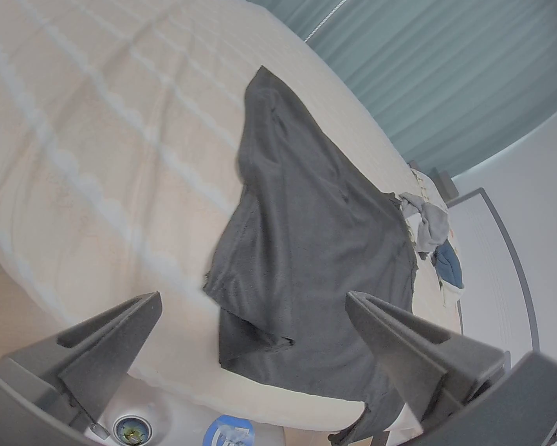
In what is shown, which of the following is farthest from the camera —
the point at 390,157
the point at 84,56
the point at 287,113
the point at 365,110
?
the point at 365,110

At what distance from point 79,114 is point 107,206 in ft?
0.301

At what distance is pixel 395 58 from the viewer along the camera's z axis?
3.445 ft

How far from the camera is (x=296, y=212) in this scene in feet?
0.787

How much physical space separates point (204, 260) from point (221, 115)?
177mm

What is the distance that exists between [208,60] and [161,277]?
317mm

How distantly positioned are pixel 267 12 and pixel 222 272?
55.12 inches

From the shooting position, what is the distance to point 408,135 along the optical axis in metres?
1.440

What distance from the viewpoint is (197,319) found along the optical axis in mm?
132

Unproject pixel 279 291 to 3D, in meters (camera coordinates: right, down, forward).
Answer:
(0.002, 0.057, 0.167)

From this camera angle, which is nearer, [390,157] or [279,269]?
[279,269]

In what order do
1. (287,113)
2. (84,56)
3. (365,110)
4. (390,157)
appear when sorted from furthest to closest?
1. (365,110)
2. (390,157)
3. (287,113)
4. (84,56)

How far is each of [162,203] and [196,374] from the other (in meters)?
0.131

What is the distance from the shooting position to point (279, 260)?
7.06 inches

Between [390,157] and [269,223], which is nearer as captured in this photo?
[269,223]

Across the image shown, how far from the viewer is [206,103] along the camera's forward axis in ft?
0.692

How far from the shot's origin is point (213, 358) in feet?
0.430

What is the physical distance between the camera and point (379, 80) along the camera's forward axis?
3.929 feet

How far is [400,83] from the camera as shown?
1164 mm

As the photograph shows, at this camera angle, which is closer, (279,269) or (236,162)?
(279,269)

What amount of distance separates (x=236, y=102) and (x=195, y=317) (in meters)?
0.266

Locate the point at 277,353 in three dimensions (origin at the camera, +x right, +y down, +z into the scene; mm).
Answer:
(2, 113, 162)

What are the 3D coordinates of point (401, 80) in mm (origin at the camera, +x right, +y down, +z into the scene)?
(929, -987, 1144)
